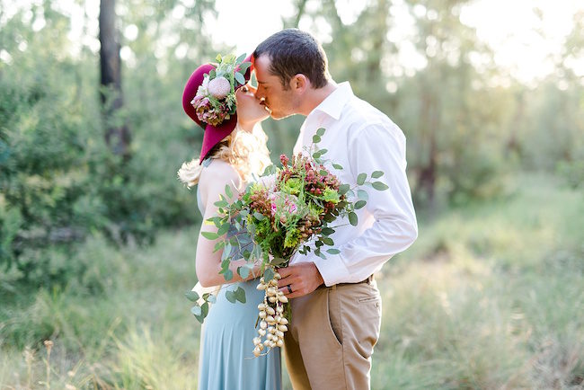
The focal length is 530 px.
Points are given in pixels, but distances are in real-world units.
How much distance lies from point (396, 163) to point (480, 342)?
279cm

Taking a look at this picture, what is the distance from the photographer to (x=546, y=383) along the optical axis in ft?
14.2

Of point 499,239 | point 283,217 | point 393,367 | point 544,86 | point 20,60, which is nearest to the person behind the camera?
point 283,217

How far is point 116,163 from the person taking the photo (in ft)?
24.1

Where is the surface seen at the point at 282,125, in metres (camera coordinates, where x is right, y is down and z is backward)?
(-0.20, -1.47, -11.25)

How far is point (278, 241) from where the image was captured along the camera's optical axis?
86.0 inches

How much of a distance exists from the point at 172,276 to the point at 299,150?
476 centimetres

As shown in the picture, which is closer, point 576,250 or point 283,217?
point 283,217

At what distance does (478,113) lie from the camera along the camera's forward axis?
50.8 ft

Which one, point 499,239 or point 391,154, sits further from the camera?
point 499,239

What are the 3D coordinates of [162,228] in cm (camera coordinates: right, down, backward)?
(-248, 64, -1020)

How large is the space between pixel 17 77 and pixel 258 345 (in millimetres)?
4318

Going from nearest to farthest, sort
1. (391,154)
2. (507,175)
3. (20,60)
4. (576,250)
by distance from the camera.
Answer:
(391,154) < (20,60) < (576,250) < (507,175)

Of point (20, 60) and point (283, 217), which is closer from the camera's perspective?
point (283, 217)

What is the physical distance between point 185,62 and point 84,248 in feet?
21.3

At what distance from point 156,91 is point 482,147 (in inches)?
374

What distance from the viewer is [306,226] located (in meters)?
2.06

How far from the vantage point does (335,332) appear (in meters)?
2.50

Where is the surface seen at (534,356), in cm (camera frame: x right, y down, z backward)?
(204, 136, -450)

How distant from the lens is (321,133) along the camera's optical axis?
7.29 ft

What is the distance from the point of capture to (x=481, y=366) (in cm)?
432

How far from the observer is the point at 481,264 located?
27.6 feet

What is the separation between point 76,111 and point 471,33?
10.7 m
